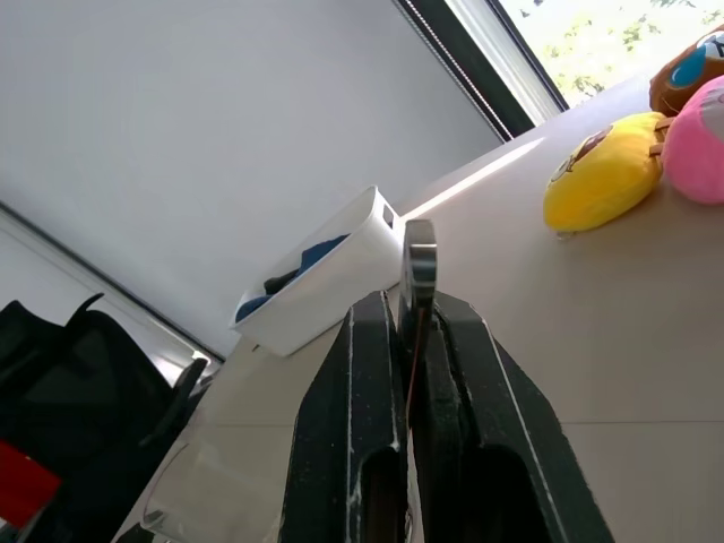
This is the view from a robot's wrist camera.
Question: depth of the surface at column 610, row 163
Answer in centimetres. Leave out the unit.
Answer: 29.5

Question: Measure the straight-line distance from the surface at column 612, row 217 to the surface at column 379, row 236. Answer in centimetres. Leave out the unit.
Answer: 21.7

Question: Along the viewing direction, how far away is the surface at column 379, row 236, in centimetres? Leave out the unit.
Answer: 46.2

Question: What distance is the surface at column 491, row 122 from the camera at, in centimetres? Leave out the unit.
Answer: 76.7

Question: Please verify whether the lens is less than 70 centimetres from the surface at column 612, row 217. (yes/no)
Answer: Yes

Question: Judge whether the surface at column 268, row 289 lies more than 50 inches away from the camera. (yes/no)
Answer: No

